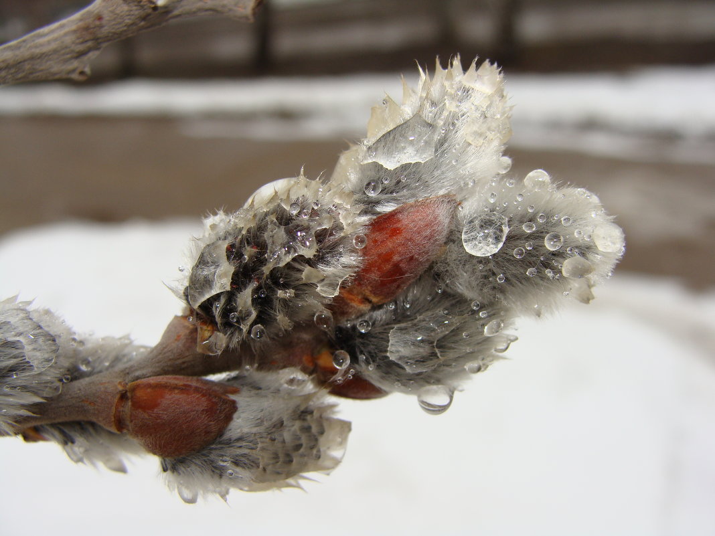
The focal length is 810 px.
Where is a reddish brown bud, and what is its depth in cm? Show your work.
Pixel: (396, 253)
Opposite edges: (339, 316), (449, 196)
Span in pixels = sqrt((449 - 339)^2 + (316 - 196)^2) = 163 px
Actual span: about 1.2 cm
Distance from the camera = focal length * actual span / span in pixels = 810 * 1.2 / 163 = 6.0 cm
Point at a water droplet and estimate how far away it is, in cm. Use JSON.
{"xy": [485, 234], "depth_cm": 5.7}
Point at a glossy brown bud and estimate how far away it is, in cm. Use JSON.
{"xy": [175, 413], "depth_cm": 5.9}
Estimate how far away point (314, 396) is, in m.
0.063
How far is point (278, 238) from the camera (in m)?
0.057
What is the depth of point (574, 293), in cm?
5.8
